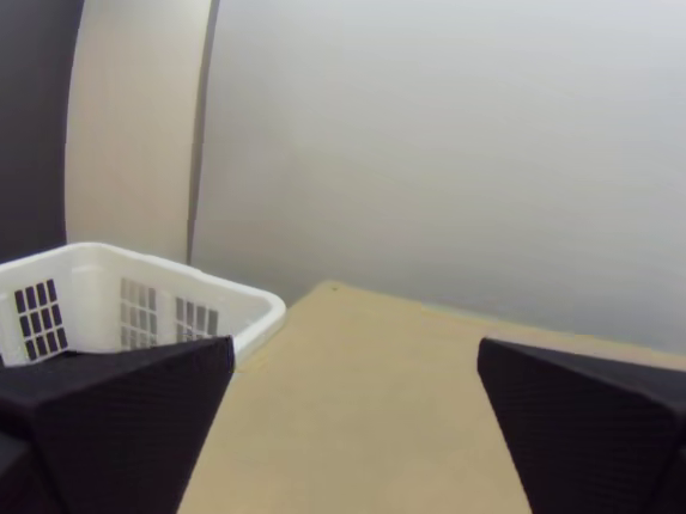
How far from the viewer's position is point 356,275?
2.445 feet

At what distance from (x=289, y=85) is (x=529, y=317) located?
1.969 ft

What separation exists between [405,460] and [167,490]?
241mm

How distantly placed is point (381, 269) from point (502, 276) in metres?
0.21

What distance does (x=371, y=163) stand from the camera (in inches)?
27.40

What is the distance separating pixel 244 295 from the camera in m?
0.51

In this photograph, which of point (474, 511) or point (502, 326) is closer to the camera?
point (474, 511)

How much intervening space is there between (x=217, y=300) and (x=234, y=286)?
0.102 ft

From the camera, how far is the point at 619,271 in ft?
1.90

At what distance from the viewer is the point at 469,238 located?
0.66m

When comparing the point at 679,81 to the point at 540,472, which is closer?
the point at 540,472

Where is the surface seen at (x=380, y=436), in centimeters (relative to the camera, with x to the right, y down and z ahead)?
(2.8, 14.0, 29.9)

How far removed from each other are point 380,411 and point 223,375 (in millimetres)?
259

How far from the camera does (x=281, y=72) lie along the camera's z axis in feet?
2.36

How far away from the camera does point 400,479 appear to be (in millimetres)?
253

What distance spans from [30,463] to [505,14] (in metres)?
0.74

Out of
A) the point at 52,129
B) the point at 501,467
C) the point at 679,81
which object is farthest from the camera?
the point at 52,129

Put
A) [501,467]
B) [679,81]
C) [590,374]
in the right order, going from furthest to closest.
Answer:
1. [679,81]
2. [501,467]
3. [590,374]

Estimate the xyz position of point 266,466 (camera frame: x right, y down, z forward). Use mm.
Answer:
(-53, 144, 253)

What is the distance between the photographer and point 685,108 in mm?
476

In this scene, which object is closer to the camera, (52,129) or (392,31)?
(392,31)

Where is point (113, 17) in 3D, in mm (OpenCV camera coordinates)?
(-622, -635, 843)

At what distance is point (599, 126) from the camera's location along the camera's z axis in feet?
1.79
